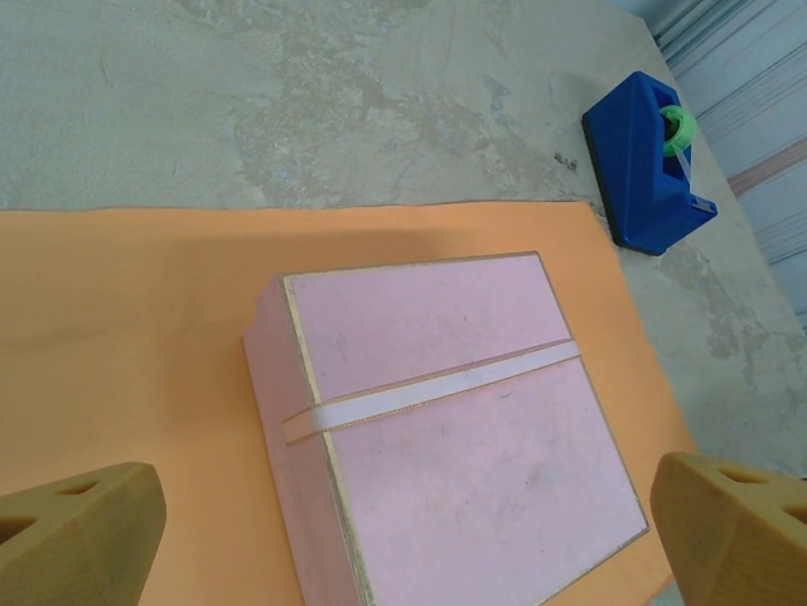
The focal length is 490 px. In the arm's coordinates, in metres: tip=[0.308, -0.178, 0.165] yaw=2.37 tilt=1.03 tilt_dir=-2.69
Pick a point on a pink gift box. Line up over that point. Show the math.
Pink gift box: pixel (449, 470)
Going straight down, the gripper lands at: (230, 521)
Offset right in the picture ≈ 0.067 m
Offset up in the picture ≈ 0.017 m
Picture right, in the arm's axes = (cos(yaw), sin(yaw)) = (cos(2.37), sin(2.37)) = (-0.717, 0.697)
Picture up, in the arm's axes = (-sin(yaw), cos(yaw)) = (-0.697, -0.717)
Move = offset right × picture right + offset up × picture up = 0.067 × (-0.717, 0.697) + 0.017 × (-0.697, -0.717) = (-0.060, 0.035) m
Target = tip + move = (0.308, -0.178) + (-0.060, 0.035) = (0.248, -0.143) m
Length of the move = √((-0.060)² + 0.035²) = 0.069 m
Lined up to begin with (within 0.02 m)? 0.069 ≥ 0.02, so no
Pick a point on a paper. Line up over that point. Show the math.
Paper: pixel (127, 306)
Going straight down, the gripper lands at: (230, 521)
Offset right in the picture ≈ -0.060 m
Offset up in the picture ≈ 0.086 m
Picture right, in the arm's axes = (cos(yaw), sin(yaw)) = (cos(2.37), sin(2.37)) = (-0.717, 0.697)
Picture up, in the arm's axes = (-sin(yaw), cos(yaw)) = (-0.697, -0.717)
Move = offset right × picture right + offset up × picture up = -0.060 × (-0.717, 0.697) + 0.086 × (-0.697, -0.717) = (-0.017, -0.103) m
Target = tip + move = (0.308, -0.178) + (-0.017, -0.103) = (0.291, -0.281) m
Length of the move = √((-0.017)² + (-0.103)²) = 0.104 m
Lined up to begin with (within 0.02 m)? 0.104 ≥ 0.02, so no
